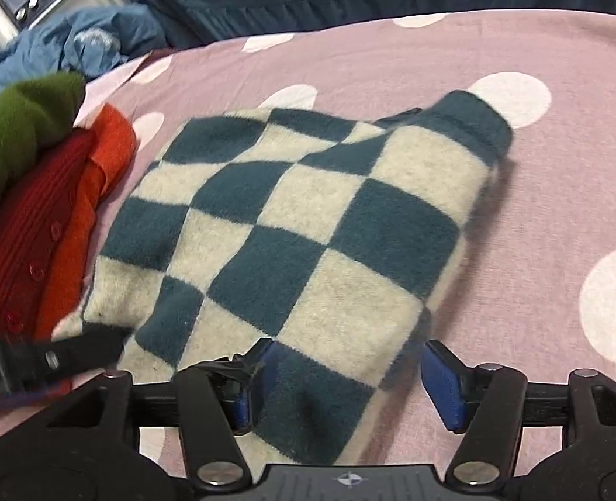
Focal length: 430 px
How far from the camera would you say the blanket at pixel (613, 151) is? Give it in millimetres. The distance between the camera and the blanket at pixel (613, 151) comes out to 243 millimeters.
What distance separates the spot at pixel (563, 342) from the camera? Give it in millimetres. The spot at pixel (563, 342) sits 202 millimeters from the camera.
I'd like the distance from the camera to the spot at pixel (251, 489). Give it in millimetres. The distance between the lens and the spot at pixel (251, 489) is 55 millimeters.
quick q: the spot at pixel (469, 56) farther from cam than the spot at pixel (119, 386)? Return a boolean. True
